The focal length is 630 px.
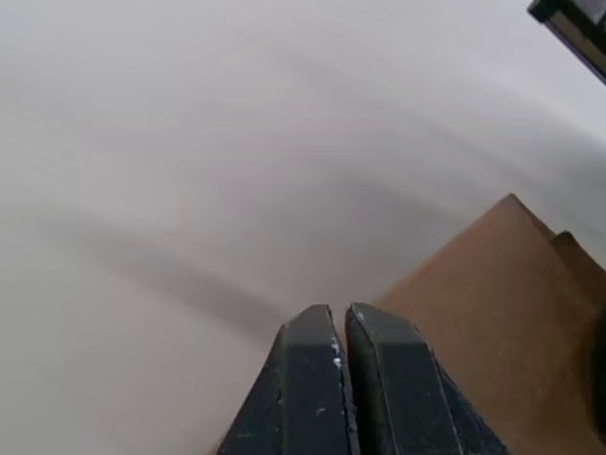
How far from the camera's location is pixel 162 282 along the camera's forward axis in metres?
0.17

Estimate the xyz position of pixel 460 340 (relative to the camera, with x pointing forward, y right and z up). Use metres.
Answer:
(0.114, 0.029, -0.021)

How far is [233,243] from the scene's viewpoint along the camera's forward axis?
0.611 ft

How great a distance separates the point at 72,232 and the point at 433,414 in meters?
0.12

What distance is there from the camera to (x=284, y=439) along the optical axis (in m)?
0.06

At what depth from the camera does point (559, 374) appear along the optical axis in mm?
112

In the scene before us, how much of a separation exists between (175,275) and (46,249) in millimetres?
34

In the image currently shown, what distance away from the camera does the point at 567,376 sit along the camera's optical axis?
0.364 feet

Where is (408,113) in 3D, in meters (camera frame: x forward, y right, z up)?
(0.291, 0.048, 0.052)

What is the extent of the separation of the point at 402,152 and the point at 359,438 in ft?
0.68

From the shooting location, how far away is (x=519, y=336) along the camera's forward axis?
113 millimetres

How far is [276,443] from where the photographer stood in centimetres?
6.3

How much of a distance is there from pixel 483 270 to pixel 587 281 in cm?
2.8

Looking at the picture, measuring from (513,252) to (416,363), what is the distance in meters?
0.07

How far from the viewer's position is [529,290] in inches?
4.73

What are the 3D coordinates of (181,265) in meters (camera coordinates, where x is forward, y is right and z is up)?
(0.172, -0.034, -0.011)

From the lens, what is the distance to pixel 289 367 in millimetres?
72
